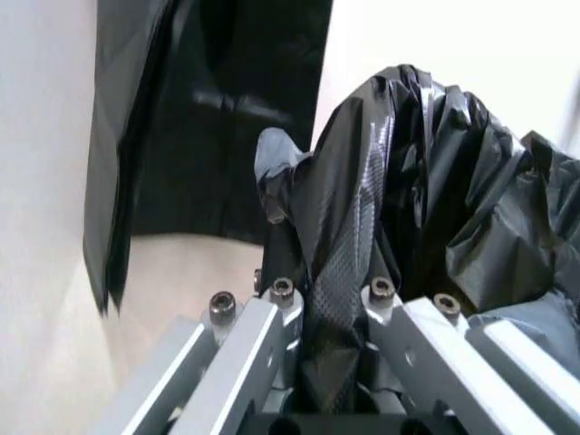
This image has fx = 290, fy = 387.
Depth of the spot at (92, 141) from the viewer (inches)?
Somewhere near 9.9 in.
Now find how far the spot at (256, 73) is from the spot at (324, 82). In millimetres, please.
roughly 133 mm
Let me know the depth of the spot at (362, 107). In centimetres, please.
11.9 cm from the camera.
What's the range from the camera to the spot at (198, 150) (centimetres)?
The spot at (198, 150) sits about 30.5 cm away.
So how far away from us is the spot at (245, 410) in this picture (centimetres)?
About 6.5 cm from the camera.
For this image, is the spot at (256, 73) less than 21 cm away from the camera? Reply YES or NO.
NO
